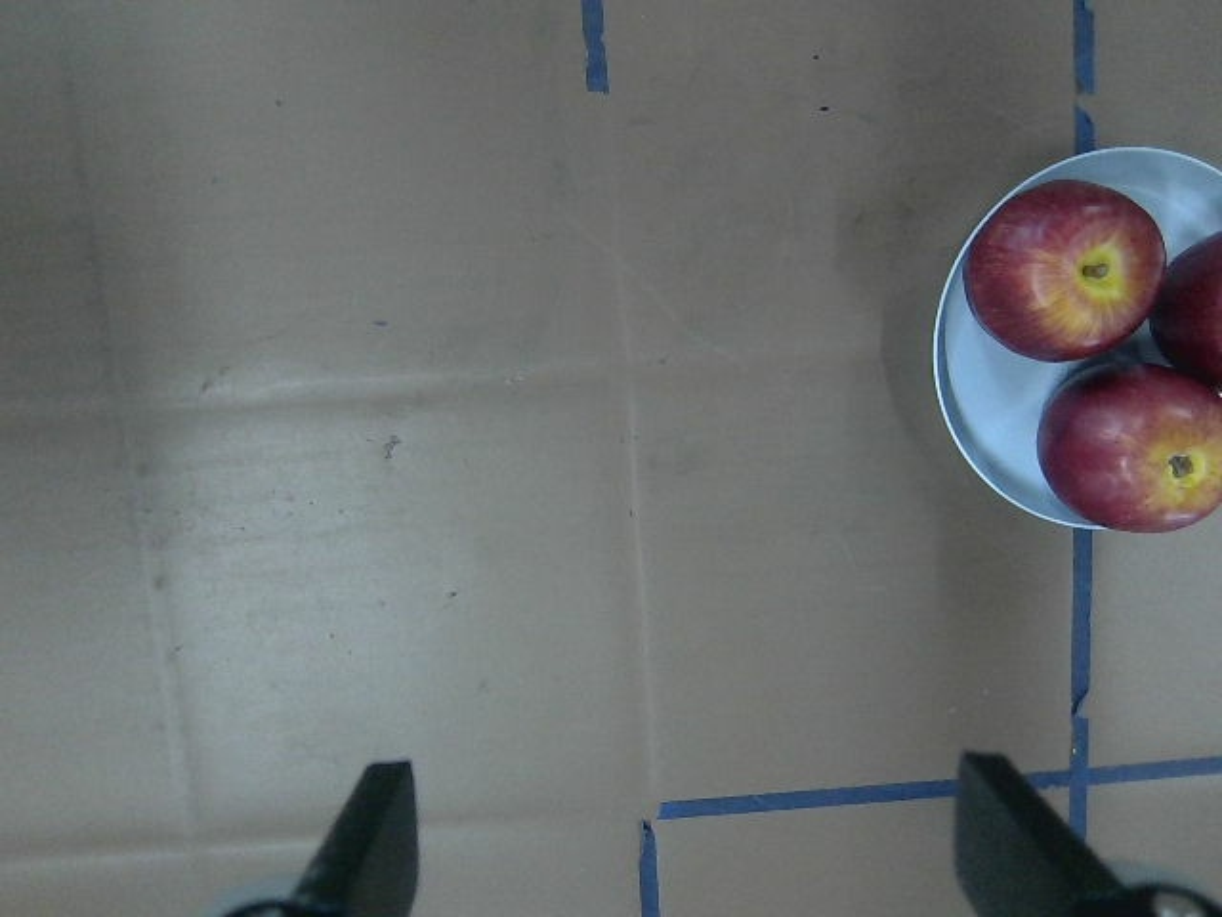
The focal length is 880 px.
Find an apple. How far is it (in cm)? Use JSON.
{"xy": [1062, 272], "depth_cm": 37.2}
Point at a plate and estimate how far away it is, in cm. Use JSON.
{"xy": [995, 390], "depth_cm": 44.3}
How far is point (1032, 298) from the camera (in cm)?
37.8
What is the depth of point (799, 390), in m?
0.445
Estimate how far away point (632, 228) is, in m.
0.432
